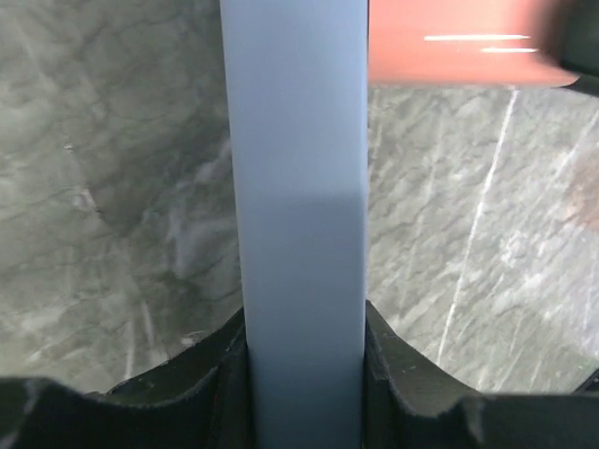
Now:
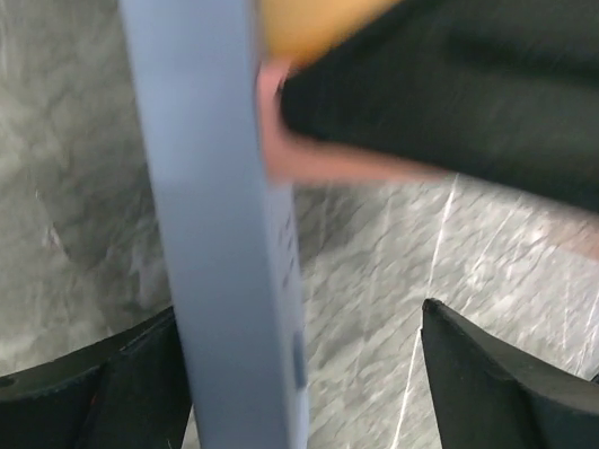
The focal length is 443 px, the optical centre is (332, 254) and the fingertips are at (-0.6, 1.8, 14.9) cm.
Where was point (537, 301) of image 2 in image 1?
[564, 280]
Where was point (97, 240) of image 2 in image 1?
[133, 202]
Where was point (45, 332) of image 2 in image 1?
[75, 303]
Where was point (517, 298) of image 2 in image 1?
[546, 276]
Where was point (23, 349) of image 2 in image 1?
[51, 322]
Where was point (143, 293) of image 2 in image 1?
[180, 263]
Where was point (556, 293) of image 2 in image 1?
[583, 273]
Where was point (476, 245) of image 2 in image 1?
[513, 220]
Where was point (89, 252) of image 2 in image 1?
[124, 215]
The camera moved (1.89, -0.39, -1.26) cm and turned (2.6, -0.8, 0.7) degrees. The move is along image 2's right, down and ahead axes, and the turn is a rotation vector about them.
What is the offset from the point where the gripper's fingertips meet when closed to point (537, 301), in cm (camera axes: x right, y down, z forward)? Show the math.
Match in image 1: (564, 280)
Lens distortion: small
With the camera's turn undone = (564, 280) rotated by (-2.6, 0.8, -0.7) degrees = (573, 298)
Disparity in x = 573 − 537 = 36 px
Pixels from centre = 573 − 332 = 241 px
Depth = (focal length × move right − pixels from centre × move ahead) ÷ disparity = (443 × 1.89 − 241 × (-1.26)) ÷ 36 = (837.27 − (-303.66)) ÷ 36 = 1140.93 ÷ 36 = 31.7 cm
Right of the camera = (x − centre x) × depth ÷ focal length = (537 − 332) × 31.7 ÷ 443 = 14.7 cm
Down from the camera = (y − centre y) × depth ÷ focal length = (301 − 254) × 31.7 ÷ 443 = 3.4 cm
Offset = (right, down, depth) − fingertips = (14.7, 3.4, 31.7) − (-0.6, 1.8, 14.9) = (15.3, 1.6, 16.8) cm
Between the fingers? no
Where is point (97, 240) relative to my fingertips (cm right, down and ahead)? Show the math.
Match in image 1: (133, 202)
Lens distortion: small
With the camera's turn undone = (133, 202) rotated by (-2.6, 0.8, -0.7) degrees = (141, 225)
Disparity in x = 141 − 97 = 44 px
Pixels from centre = 141 − 332 = -191 px
Depth = (focal length × move right − pixels from centre × move ahead) ÷ disparity = (443 × 1.89 − (-191) × (-1.26)) ÷ 44 = (837.27 − 240.66) ÷ 44 = 596.61 ÷ 44 = 13.6 cm
Right of the camera = (x − centre x) × depth ÷ focal length = (97 − 332) × 13.6 ÷ 443 = -7.2 cm
Down from the camera = (y − centre y) × depth ÷ focal length = (240 − 254) × 13.6 ÷ 443 = -0.4 cm
Offset = (right, down, depth) − fingertips = (-7.2, -0.4, 13.6) − (-0.6, 1.8, 14.9) = (-6.6, -2.2, -1.3) cm
Between the fingers? no
